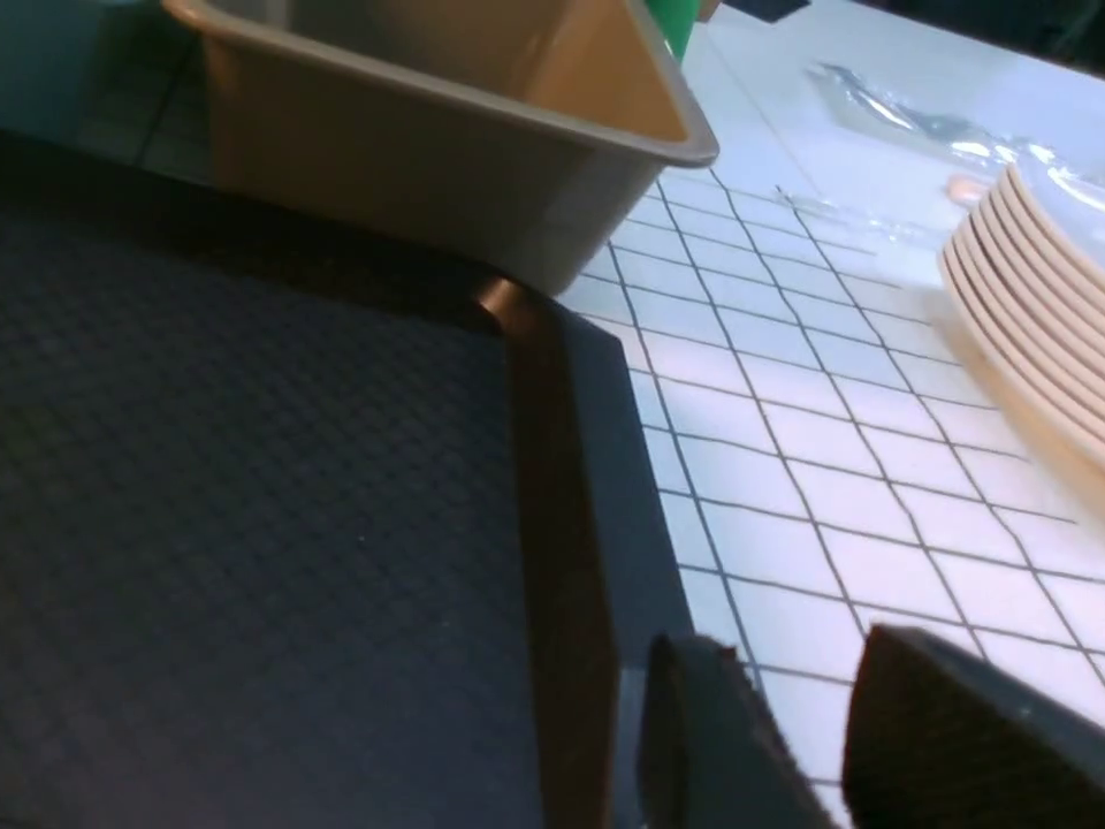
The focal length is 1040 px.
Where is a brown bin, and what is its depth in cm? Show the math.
Location: (437, 151)
Opposite edges: (211, 147), (718, 147)
Apparent span = 718 - 211 = 507 px
True span ≈ 19.0 cm
Depth = focal length × true span / apparent span = 1040 × 19.0 / 507 = 39.0 cm
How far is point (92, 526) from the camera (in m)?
0.279
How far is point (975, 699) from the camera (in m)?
0.092
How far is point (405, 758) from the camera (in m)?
0.246
